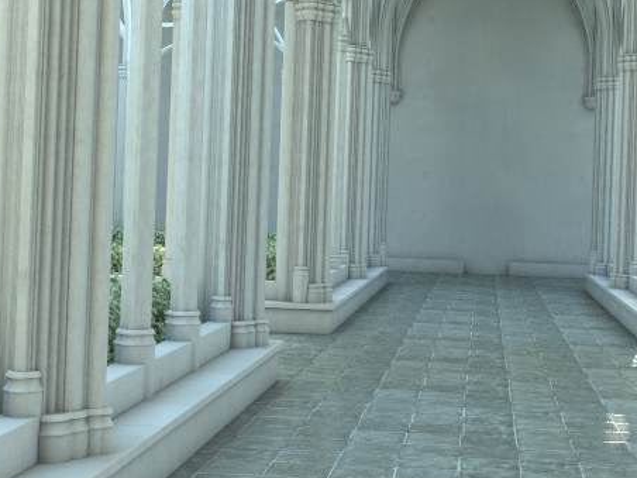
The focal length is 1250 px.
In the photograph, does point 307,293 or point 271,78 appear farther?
point 307,293

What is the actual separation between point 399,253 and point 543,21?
6.11m

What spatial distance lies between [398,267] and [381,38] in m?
6.44

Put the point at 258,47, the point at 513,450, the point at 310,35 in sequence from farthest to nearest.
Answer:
the point at 310,35 > the point at 258,47 > the point at 513,450

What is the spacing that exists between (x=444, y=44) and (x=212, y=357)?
744 inches

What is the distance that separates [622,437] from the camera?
907 cm

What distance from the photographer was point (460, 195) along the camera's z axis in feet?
91.6

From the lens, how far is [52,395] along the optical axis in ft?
20.7

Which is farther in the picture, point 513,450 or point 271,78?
point 271,78

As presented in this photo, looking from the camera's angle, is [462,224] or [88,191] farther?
[462,224]

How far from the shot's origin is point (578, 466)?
8.09m

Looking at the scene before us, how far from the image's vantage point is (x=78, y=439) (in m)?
6.35

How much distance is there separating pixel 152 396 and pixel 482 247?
20270 mm

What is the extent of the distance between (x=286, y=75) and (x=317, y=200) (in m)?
1.61

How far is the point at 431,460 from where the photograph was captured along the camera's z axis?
26.8 ft

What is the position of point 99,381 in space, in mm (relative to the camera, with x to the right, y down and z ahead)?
(-1100, 714, 6458)

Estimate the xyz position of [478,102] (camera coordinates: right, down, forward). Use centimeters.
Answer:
(359, -307, 2779)

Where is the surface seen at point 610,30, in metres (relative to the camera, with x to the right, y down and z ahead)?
(5.42, -3.86, 22.70)

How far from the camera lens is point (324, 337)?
14.9 metres

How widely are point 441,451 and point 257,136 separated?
3.65 m

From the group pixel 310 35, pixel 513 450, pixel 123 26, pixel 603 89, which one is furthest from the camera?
pixel 123 26

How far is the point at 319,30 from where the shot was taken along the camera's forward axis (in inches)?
603

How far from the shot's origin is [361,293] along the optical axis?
19.1m
